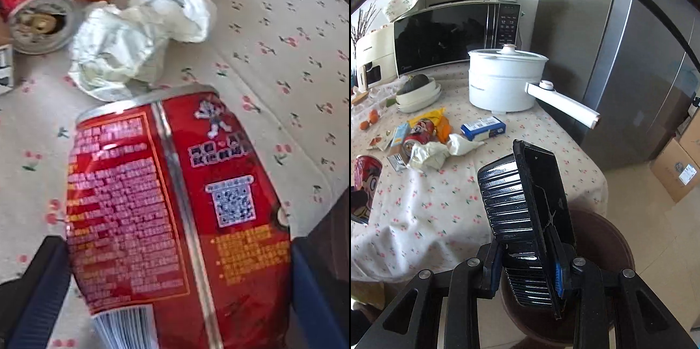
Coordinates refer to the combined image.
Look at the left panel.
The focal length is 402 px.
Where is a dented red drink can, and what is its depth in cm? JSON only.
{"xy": [177, 236], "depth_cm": 10.1}
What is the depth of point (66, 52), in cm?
24.9
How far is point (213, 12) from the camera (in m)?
0.267
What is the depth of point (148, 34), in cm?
22.1
